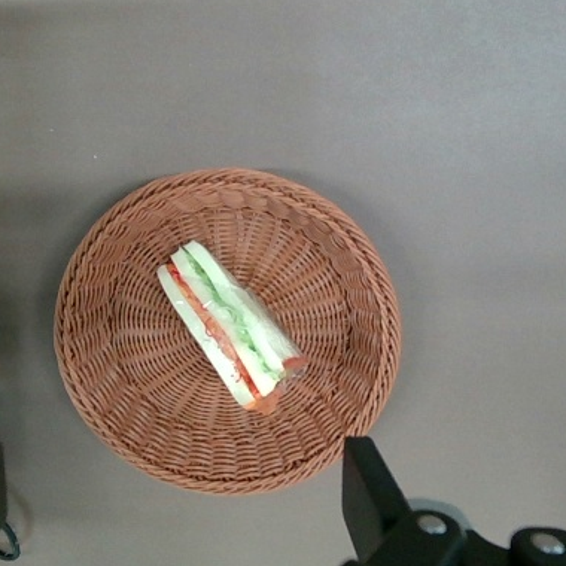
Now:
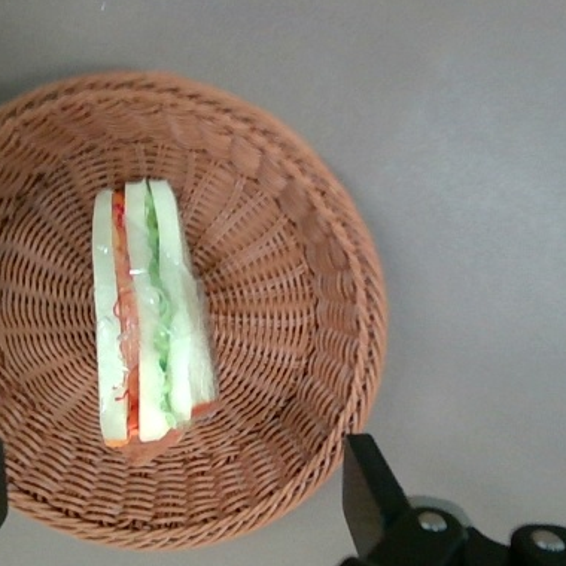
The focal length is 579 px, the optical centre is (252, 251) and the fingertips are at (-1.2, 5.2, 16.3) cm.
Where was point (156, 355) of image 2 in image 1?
[245, 345]
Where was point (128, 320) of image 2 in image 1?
[218, 334]
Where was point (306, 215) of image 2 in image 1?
[289, 212]
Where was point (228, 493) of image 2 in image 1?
[343, 412]
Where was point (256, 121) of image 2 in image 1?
[227, 175]
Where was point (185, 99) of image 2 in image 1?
[177, 187]
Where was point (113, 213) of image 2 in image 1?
[173, 277]
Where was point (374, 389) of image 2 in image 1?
[392, 294]
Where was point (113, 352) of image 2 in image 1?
[220, 356]
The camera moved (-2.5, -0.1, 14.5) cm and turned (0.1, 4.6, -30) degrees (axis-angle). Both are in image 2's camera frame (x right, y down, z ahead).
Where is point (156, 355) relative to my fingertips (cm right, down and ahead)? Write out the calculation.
Match in image 1: (245, 345)
Lens distortion: small
With the camera's turn undone = (245, 345) rotated by (-0.1, -4.6, 30) degrees = (154, 319)
Disparity in y = 319 - 355 = -36 px
Pixels from centre = 319 - 251 = 68 px
Depth = (focal length × move down - pixels from centre × move ahead) / disparity = (579 × (-0.1) - 68 × 14.5) / (-36) = (-57.9 - 986) / (-36) = -1043.9 / (-36) = 29.0 cm
Right of the camera = (x - centre x) × depth / focal length = (156 - 252) × 29.0 / 579 = -4.8 cm
Down from the camera = (y - centre y) × depth / focal length = (355 - 251) × 29.0 / 579 = 5.2 cm
Offset = (right, down, depth) - fingertips = (-4.8, 5.2, 29.0) - (-1.2, 5.2, 16.3) = (-3.6, 0.0, 12.7) cm
Would closing now pinch that exact spot? no
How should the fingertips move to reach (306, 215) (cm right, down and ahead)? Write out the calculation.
Match in image 1: (289, 212)
Lens distortion: small
With the camera's turn undone = (289, 212) rotated by (-0.1, -4.6, 30) degrees = (259, 225)
Disparity in x = 259 - 306 = -47 px
Pixels from centre = 259 - 252 = 7 px
Depth = (focal length × move right - pixels from centre × move ahead) / disparity = (579 × (-2.5) - 7 × 14.5) / (-47) = (-1447.5 - 101.5) / (-47) = -1549 / (-47) = 33.0 cm
Right of the camera = (x - centre x) × depth / focal length = (306 - 252) × 33.0 / 579 = 3.1 cm
Down from the camera = (y - centre y) × depth / focal length = (215 - 251) × 33.0 / 579 = -2.1 cm
Offset = (right, down, depth) - fingertips = (3.1, -2.1, 33.0) - (-1.2, 5.2, 16.3) = (4.3, -7.3, 16.7) cm
Would closing now pinch that exact spot? no
